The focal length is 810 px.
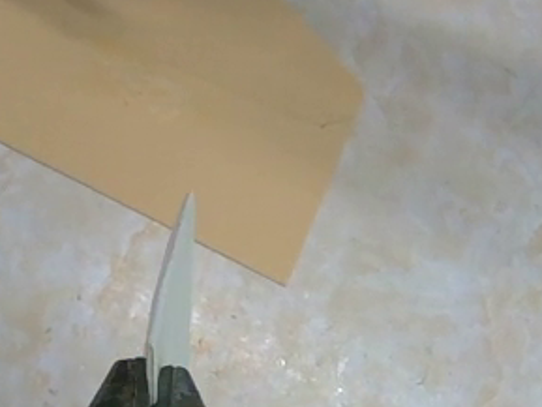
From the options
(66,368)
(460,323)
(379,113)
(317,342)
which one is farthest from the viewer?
(379,113)

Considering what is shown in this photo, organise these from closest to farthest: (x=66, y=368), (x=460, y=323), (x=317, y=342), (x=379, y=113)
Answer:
(x=66, y=368)
(x=317, y=342)
(x=460, y=323)
(x=379, y=113)

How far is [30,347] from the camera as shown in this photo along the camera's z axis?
0.358 m

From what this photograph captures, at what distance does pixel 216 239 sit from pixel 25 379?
120 millimetres

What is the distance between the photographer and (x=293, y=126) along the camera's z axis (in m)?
0.453

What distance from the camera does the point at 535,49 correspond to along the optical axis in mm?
535

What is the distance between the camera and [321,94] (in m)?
0.467

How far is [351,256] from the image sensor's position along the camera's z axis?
17.15 inches

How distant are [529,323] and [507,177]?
8.6cm

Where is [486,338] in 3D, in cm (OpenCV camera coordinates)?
(11.2, 7.2, 44.4)

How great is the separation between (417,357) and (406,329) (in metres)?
0.015

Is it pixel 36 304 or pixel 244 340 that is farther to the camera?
pixel 244 340

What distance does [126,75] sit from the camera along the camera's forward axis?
430 mm

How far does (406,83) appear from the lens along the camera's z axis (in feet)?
1.610

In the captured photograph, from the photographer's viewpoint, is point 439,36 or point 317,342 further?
point 439,36

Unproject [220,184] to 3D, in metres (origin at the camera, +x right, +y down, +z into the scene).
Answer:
(-0.027, -0.009, 0.425)

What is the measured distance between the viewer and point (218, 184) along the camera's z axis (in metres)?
0.424

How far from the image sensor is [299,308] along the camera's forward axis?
41.3cm

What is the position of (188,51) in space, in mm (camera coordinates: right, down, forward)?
(-46, -82, 449)

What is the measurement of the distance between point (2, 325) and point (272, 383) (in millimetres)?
133

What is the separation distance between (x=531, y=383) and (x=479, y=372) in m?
0.031

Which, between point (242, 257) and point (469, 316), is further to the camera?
point (469, 316)

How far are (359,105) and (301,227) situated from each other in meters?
0.086
